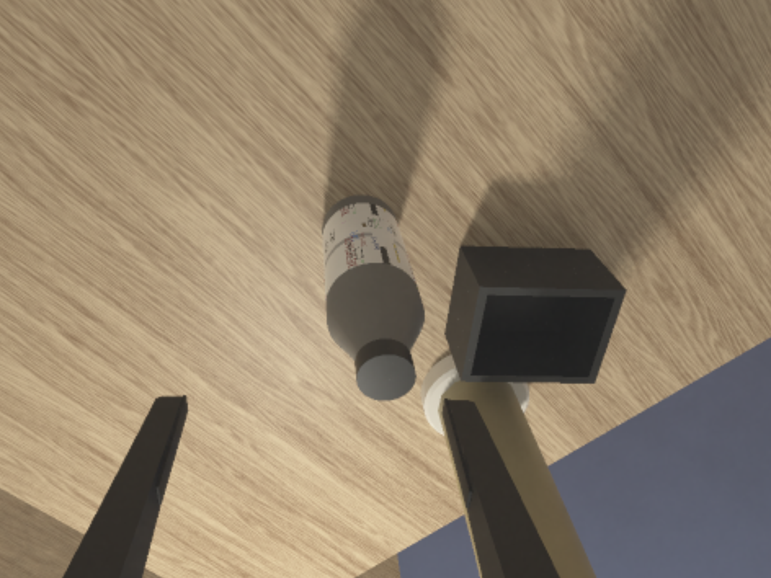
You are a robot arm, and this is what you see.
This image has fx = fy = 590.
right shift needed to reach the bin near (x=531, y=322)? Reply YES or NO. YES
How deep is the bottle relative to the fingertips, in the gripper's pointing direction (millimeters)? approx. 155mm
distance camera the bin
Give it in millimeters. approx. 482mm
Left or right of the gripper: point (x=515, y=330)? right
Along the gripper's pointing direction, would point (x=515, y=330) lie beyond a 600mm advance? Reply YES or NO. NO
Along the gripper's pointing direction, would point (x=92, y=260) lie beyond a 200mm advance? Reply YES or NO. YES
